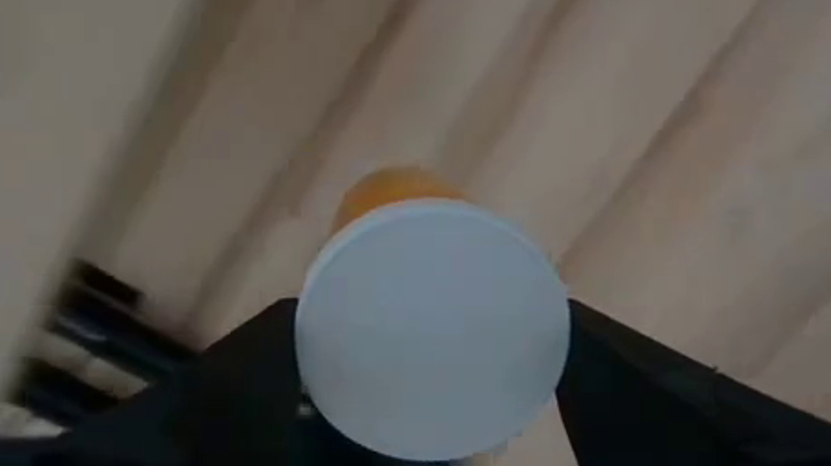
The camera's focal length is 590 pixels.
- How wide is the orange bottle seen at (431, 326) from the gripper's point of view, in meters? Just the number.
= 0.045
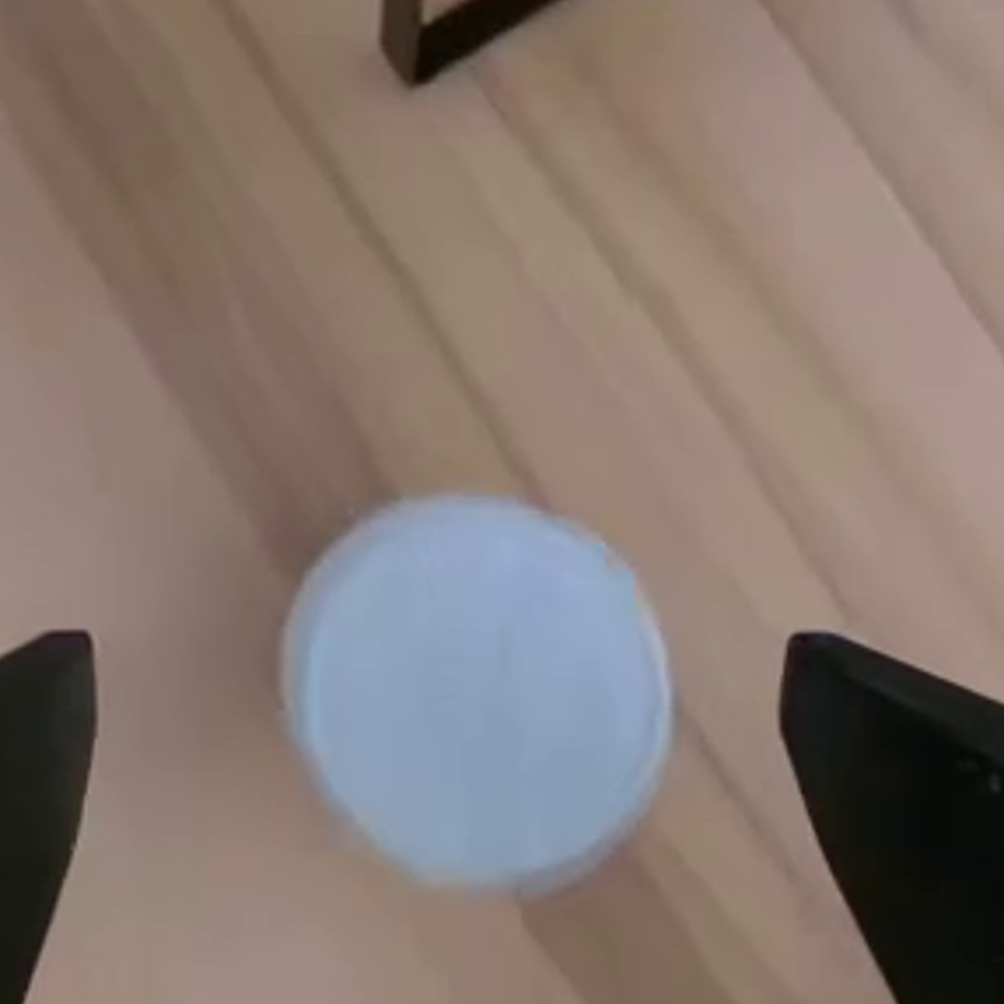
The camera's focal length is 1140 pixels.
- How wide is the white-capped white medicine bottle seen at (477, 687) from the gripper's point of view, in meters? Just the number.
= 0.044
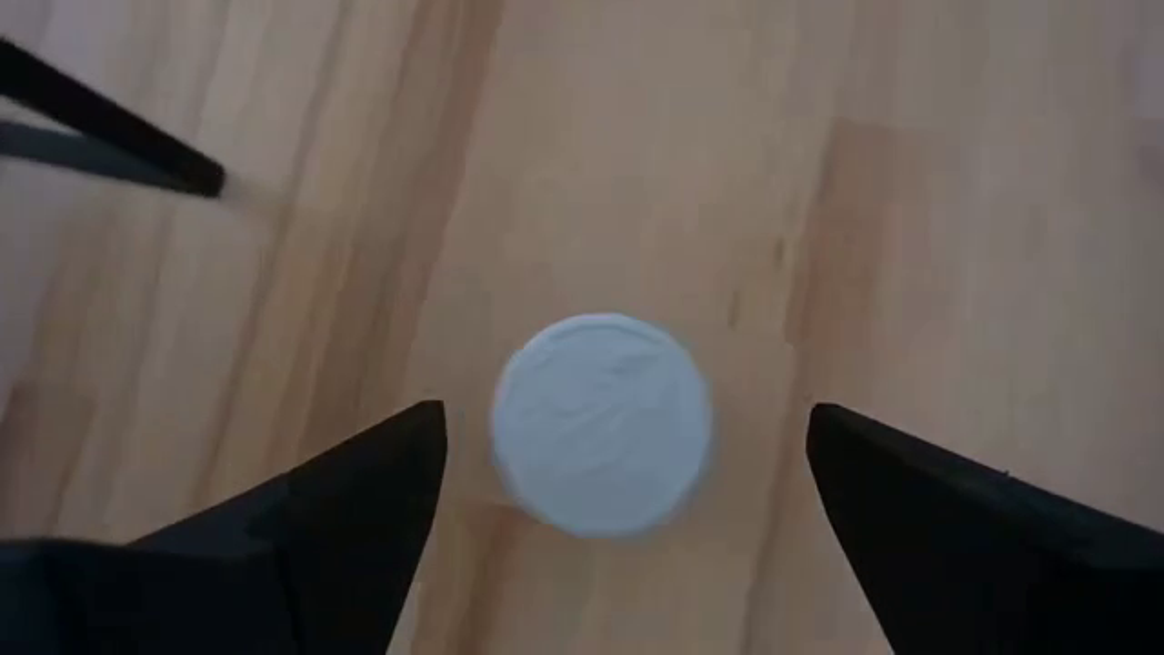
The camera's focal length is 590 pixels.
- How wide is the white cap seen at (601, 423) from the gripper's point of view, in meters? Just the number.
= 0.038
